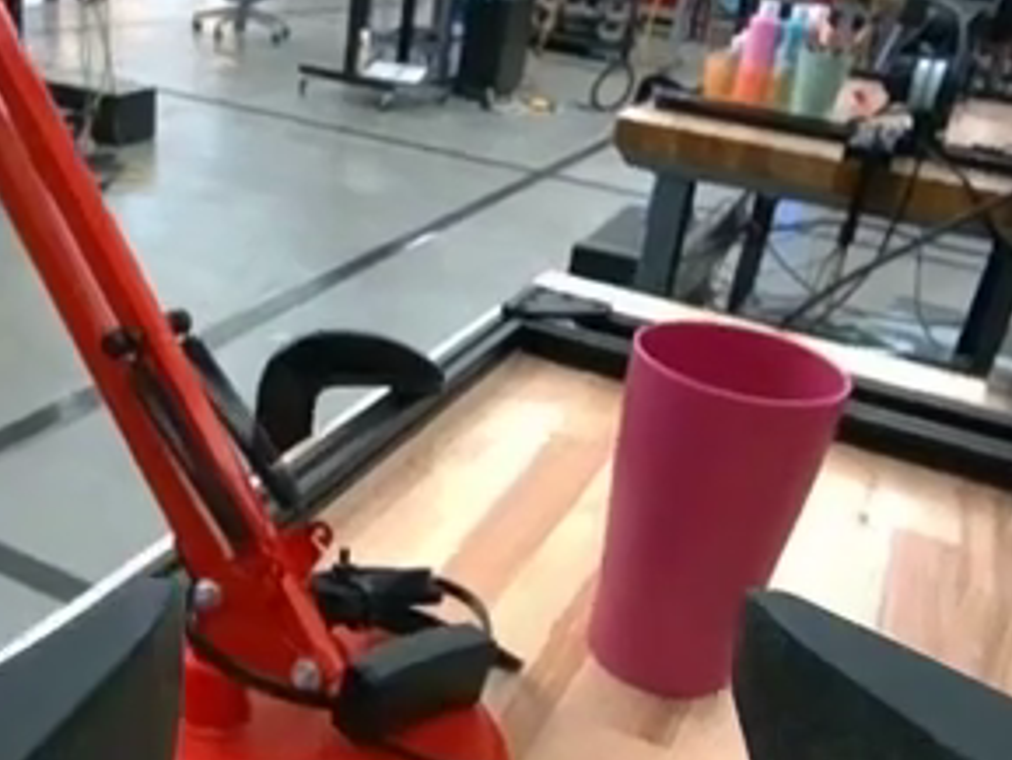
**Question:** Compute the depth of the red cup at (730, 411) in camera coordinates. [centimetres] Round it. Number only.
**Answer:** 38

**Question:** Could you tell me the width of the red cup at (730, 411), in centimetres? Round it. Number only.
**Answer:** 6

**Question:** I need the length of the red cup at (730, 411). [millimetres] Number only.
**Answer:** 143

